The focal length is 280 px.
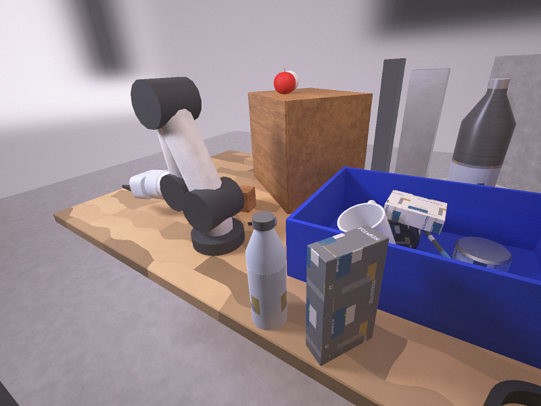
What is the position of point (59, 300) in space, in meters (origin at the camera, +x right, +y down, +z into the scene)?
(-1.368, 0.632, 1.781)

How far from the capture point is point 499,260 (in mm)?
466

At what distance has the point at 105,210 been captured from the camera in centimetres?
80.0

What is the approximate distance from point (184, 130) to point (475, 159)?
1.878 ft

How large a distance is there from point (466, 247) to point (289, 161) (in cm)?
39.6

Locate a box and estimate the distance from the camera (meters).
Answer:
(416,211), 0.471 meters

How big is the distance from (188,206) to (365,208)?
0.346 meters

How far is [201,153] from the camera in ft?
1.780

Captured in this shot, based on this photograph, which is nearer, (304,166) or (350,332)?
(350,332)

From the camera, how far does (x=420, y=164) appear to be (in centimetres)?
168.1

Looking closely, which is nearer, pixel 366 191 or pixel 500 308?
pixel 500 308

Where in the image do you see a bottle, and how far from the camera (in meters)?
[484, 138], 0.525 meters

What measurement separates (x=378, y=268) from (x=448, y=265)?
0.321ft

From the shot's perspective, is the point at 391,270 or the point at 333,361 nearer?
the point at 333,361

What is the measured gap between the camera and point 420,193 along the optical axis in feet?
1.997

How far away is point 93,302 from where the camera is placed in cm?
175.1

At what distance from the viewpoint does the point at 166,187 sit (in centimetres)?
62.8

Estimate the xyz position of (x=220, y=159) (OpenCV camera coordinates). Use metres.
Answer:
(-0.221, -0.191, 1.208)

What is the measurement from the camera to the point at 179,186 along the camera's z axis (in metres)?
0.596
